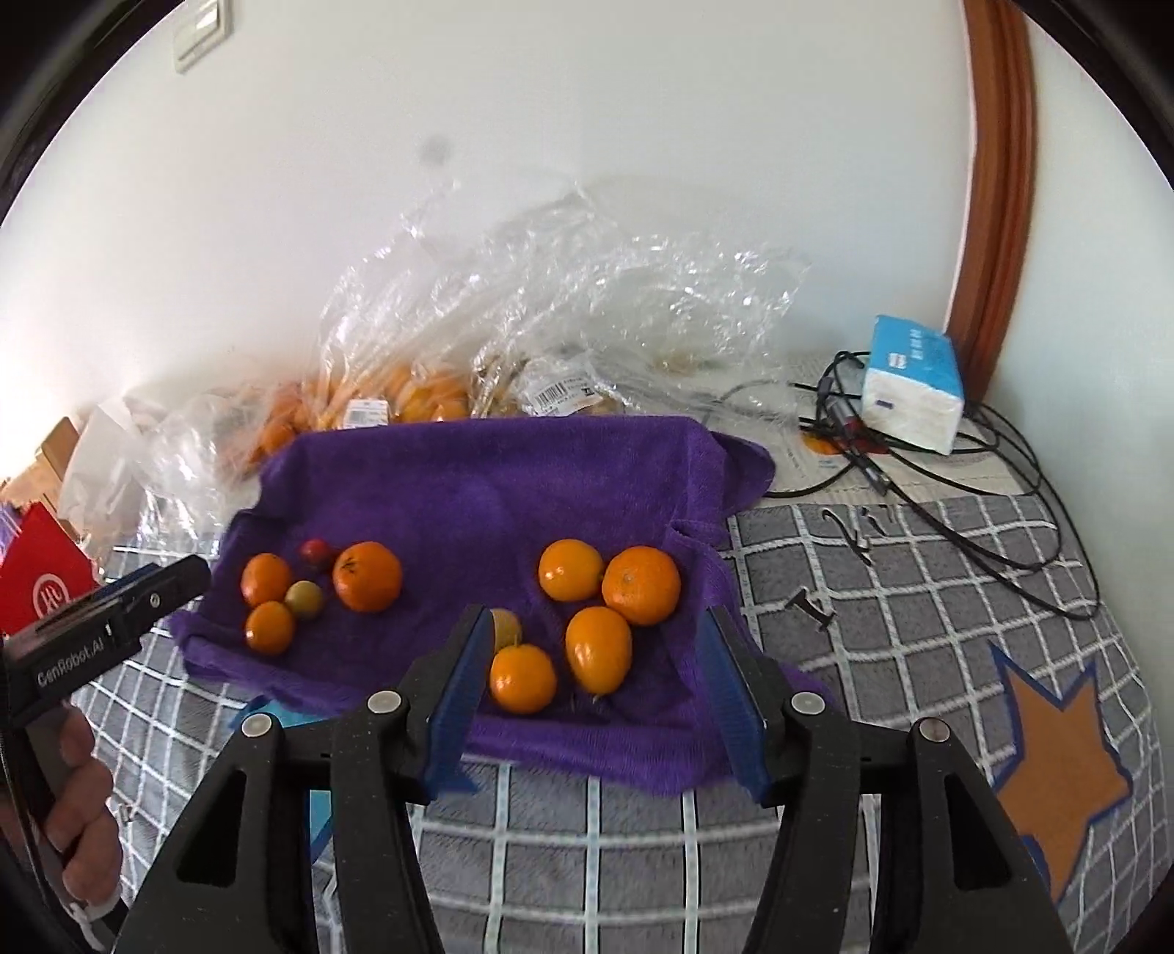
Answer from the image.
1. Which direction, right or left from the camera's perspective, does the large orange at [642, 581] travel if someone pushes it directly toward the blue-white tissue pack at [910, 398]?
Right.
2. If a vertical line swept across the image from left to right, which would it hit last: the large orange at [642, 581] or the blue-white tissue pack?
The blue-white tissue pack.
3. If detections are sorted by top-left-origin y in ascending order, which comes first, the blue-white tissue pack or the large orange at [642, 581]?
The blue-white tissue pack.
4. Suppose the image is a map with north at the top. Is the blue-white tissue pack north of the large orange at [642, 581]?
Yes.
